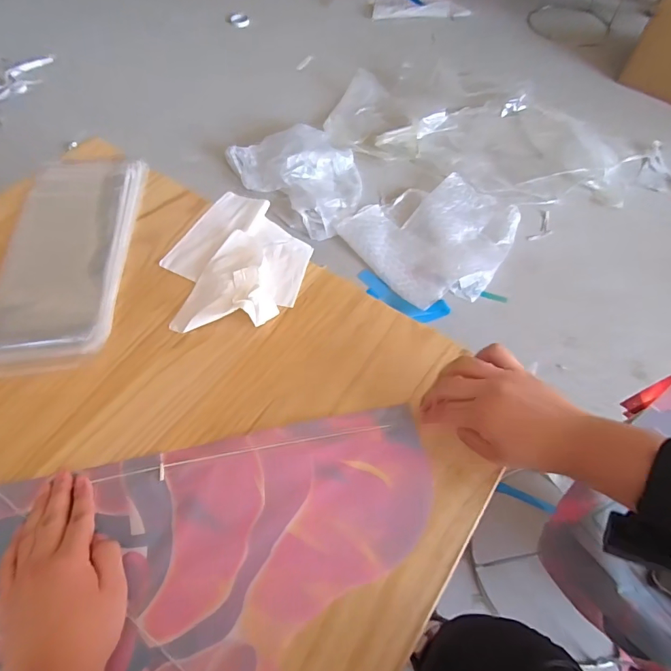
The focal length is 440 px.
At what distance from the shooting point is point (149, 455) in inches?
17.79

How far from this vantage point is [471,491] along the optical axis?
1.446 feet

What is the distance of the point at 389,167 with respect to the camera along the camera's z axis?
4.556 ft

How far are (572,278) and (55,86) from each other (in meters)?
1.881

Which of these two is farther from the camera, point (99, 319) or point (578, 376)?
point (578, 376)

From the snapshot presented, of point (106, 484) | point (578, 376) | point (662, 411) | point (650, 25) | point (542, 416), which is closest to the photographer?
point (542, 416)

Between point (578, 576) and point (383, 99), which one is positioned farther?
point (383, 99)

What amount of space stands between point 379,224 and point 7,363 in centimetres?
94.1

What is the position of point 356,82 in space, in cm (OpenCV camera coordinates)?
(7.0, -84.9, 146.5)

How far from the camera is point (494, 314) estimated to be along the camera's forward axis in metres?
1.151

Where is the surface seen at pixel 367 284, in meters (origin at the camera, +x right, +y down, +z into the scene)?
(0.087, -0.137, 1.177)

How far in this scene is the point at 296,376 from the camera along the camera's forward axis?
0.499 m

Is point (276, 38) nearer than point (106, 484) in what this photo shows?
No

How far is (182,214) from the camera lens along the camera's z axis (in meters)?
0.619

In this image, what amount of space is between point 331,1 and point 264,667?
2.162 metres

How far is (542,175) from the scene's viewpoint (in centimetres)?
132.7

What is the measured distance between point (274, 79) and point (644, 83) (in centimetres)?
132.9

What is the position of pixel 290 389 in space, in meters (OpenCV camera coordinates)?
(-0.050, 0.061, 0.491)

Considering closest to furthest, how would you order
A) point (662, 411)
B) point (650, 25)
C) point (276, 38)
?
point (662, 411), point (650, 25), point (276, 38)

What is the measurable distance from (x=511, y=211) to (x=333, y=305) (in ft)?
3.068

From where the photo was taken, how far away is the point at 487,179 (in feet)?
4.426

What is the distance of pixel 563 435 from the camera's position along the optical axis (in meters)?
0.357

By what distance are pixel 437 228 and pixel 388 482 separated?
0.940 meters
